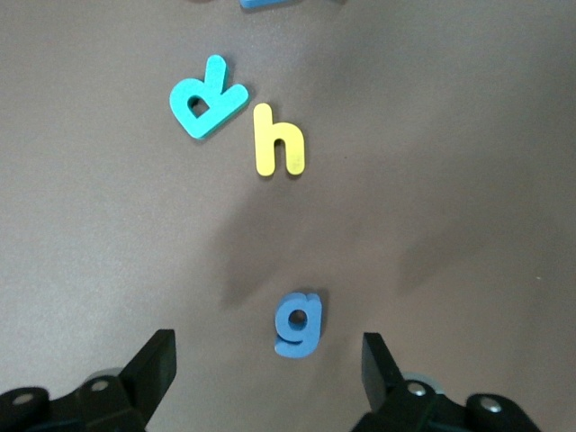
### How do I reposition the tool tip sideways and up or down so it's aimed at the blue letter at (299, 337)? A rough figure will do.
Right by 15 millimetres, up by 0 millimetres.

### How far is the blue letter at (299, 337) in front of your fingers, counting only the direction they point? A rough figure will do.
15 millimetres.

